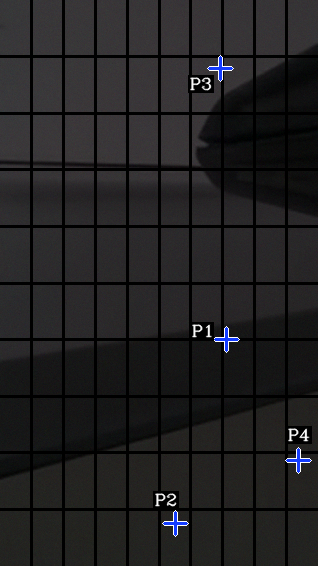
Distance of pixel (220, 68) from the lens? 53 cm or so.
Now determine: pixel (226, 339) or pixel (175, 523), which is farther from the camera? Pixel (226, 339).
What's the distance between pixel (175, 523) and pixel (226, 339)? About 29 cm, straight-line.
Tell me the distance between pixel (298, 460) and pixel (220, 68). Around 35 cm.
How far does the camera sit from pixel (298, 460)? 61 cm, roughly.
